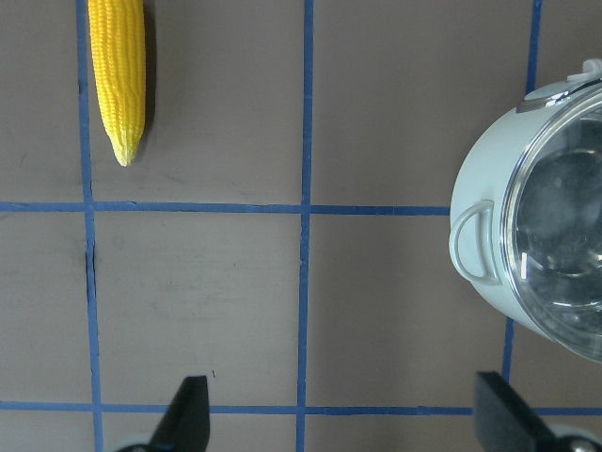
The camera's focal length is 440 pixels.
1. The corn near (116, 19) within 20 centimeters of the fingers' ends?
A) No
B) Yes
A)
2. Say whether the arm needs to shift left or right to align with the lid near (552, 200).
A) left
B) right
B)
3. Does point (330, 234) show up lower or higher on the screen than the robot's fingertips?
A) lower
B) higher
B)
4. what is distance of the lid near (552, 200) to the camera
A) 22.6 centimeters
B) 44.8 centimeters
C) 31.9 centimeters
B)
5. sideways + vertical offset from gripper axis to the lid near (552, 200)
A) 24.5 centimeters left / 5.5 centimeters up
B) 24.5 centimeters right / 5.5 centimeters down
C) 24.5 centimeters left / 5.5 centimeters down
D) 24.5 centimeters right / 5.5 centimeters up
D)
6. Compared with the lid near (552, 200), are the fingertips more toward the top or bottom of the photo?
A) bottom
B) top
A)
